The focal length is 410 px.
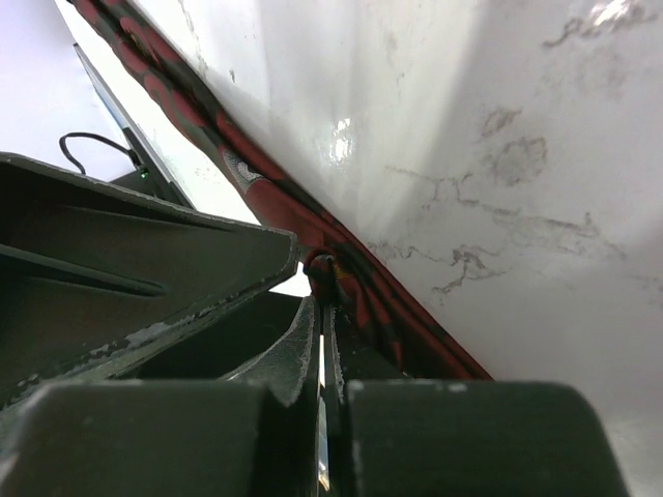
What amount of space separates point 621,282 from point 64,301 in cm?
11.8

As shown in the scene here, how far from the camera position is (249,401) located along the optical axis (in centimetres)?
3.6

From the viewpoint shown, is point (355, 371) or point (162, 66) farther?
point (162, 66)

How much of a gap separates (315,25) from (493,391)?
0.09 m

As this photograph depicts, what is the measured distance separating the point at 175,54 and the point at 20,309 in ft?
0.45

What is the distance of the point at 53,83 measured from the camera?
2.167ft

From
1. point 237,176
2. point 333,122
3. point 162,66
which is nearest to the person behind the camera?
point 333,122

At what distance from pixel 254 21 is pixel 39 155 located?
80.0 centimetres

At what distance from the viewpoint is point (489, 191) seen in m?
0.07

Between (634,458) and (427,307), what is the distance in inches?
3.37

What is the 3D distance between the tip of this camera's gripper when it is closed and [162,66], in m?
0.14

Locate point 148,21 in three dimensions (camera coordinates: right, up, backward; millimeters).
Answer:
(-92, 116, -204)

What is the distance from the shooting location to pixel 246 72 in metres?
0.14

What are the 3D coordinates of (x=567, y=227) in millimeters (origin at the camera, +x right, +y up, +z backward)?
(38, 4, -64)

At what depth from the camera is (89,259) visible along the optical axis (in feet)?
0.35

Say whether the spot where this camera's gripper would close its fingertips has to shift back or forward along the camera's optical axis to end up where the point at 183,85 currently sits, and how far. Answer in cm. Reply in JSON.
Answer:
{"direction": "forward", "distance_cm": 3.6}

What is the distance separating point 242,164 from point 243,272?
0.07m

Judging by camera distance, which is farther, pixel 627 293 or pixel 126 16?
pixel 126 16

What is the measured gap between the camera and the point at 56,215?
0.11 meters

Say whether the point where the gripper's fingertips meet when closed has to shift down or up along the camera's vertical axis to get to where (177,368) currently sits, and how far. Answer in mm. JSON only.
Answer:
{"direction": "down", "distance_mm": 23}

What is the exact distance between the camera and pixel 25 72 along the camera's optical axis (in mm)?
628

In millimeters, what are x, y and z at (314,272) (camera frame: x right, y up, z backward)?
(-5, -8, -138)

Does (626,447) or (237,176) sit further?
(237,176)

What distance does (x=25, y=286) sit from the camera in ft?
0.33

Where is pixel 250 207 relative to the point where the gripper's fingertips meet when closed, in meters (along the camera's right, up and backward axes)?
(-0.031, 0.038, -0.018)

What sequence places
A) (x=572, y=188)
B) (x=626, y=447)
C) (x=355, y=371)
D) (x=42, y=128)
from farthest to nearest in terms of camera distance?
1. (x=42, y=128)
2. (x=355, y=371)
3. (x=572, y=188)
4. (x=626, y=447)

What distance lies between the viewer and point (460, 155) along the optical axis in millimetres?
75
